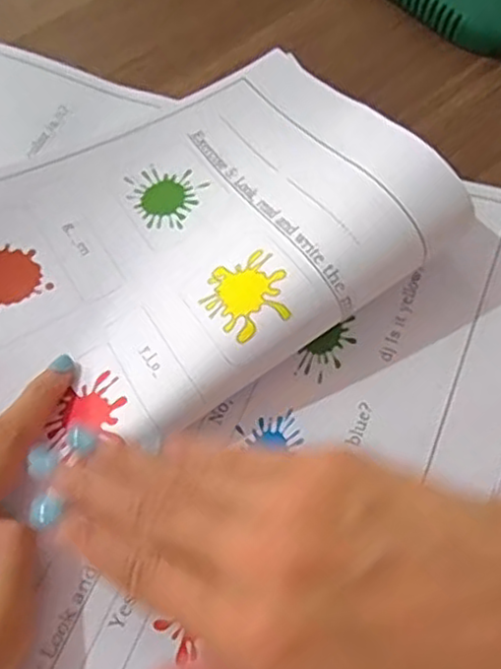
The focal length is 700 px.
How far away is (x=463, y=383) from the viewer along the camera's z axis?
10.43 inches

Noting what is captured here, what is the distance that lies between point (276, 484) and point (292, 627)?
0.040 m

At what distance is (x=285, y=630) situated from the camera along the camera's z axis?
0.529 feet

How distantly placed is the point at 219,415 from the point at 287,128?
0.131 meters

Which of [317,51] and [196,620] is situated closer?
[196,620]

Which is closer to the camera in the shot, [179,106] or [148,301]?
[148,301]

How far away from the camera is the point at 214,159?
0.311 m

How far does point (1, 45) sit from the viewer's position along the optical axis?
1.145 feet

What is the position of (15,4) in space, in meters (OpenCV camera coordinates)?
(-0.124, -0.173, 0.385)

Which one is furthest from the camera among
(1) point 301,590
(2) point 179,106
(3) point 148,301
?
(2) point 179,106

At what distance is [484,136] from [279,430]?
0.176m

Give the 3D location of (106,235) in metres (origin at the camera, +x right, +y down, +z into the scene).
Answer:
(-0.060, -0.040, 0.296)

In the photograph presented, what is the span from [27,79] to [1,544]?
0.736ft

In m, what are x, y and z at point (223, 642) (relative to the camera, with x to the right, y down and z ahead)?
(-0.007, 0.078, 0.169)

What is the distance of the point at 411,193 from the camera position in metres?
0.258

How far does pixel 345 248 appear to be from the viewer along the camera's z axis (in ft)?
0.831

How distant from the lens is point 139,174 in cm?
31.1

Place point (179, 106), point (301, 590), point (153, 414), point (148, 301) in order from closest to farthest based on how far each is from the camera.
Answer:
point (301, 590), point (153, 414), point (148, 301), point (179, 106)

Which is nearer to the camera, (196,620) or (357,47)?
(196,620)

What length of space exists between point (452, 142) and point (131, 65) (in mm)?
165

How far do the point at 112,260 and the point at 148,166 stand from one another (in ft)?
0.167

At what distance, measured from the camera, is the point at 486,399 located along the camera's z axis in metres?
0.260

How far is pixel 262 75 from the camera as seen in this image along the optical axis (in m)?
0.333
